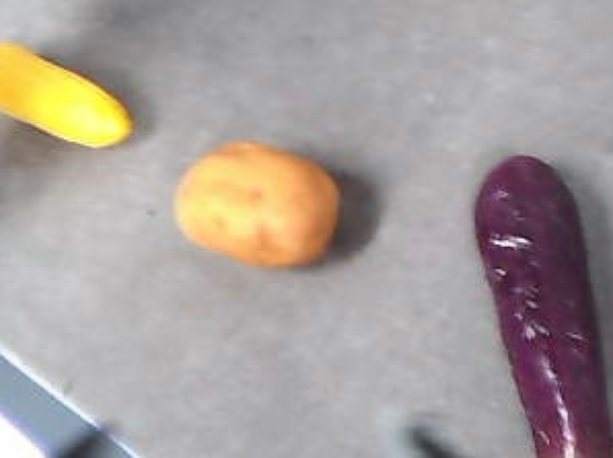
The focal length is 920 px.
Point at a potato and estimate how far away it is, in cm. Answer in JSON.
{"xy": [256, 204], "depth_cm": 45.7}
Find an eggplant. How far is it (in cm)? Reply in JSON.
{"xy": [525, 214], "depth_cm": 41.1}
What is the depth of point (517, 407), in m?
0.420
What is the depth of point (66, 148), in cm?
60.1
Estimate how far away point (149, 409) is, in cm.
49.9
